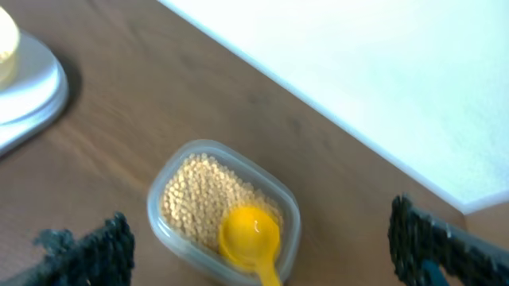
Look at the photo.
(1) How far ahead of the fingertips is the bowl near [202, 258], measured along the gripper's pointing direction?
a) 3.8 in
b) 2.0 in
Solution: a) 3.8 in
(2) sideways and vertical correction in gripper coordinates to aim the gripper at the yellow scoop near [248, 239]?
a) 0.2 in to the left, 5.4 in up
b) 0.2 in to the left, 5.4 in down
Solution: b) 0.2 in to the left, 5.4 in down
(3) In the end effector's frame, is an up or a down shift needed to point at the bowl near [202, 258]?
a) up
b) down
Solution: b) down
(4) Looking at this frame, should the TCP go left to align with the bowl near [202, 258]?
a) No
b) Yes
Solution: b) Yes
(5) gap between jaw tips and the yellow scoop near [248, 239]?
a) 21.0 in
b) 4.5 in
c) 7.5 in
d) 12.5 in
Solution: c) 7.5 in
